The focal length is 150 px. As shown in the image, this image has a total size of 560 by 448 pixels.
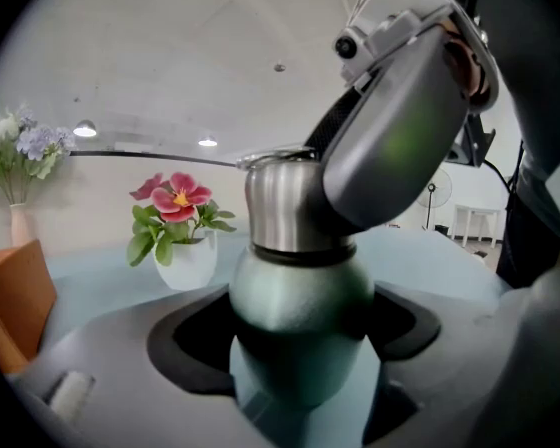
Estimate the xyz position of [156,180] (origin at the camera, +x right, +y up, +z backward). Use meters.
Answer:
(-0.141, 0.046, -0.142)

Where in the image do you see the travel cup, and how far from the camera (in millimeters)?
(299,293), 66 millimeters

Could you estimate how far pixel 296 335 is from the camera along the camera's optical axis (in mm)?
66

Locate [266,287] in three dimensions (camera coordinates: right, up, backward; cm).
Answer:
(-0.7, -3.1, -7.1)

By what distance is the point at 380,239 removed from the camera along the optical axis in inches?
14.78

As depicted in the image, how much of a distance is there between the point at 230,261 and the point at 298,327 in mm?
234

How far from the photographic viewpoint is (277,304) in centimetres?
6.8

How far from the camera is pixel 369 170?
0.03 meters

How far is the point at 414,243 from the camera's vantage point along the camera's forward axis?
0.32 meters

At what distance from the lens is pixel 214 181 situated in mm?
590

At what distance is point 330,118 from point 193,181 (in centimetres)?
15.7

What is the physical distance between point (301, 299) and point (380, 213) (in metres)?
0.05

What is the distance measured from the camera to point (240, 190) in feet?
2.35

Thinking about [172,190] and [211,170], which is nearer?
[172,190]

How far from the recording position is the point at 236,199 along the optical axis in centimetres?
70.0

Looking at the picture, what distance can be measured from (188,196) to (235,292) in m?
0.12

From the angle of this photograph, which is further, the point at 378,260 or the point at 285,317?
the point at 378,260

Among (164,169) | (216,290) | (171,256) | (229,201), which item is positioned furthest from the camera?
(229,201)
